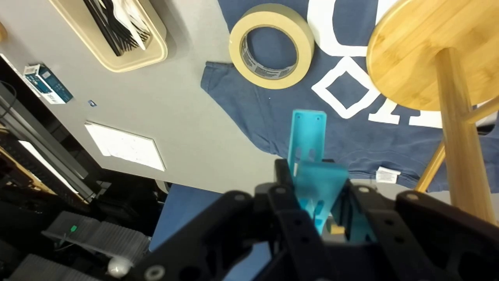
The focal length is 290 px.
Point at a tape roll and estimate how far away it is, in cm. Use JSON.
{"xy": [269, 17], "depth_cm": 34.6}
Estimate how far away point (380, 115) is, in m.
0.417
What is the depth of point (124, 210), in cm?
211.7
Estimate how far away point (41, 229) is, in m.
2.387
